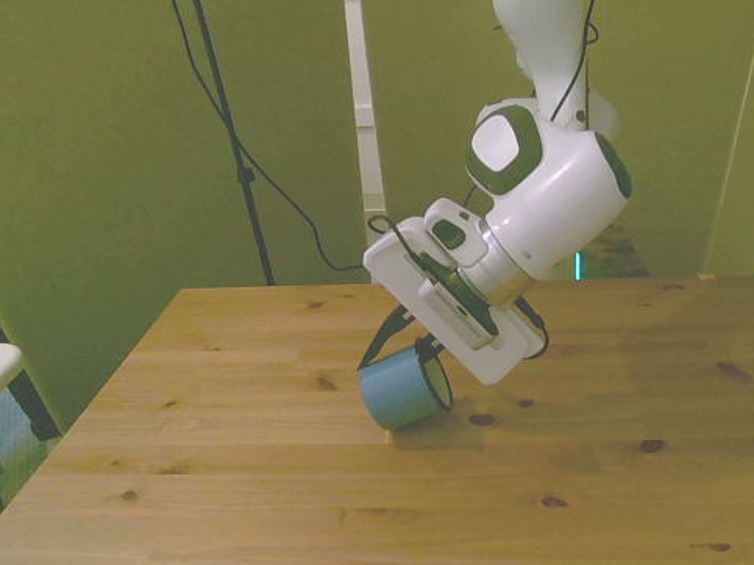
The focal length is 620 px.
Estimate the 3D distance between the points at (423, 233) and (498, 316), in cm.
11.5
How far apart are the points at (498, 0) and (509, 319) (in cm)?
36.6
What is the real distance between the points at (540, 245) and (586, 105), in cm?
25.1
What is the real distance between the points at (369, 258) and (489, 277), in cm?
12.7
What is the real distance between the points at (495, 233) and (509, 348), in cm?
13.0
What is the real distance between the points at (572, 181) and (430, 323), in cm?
20.5
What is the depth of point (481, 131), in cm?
62.2
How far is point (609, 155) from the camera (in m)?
0.554
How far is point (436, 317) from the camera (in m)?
0.643
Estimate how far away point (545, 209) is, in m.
0.564
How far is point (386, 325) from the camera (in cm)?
66.1
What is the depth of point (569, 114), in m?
0.719
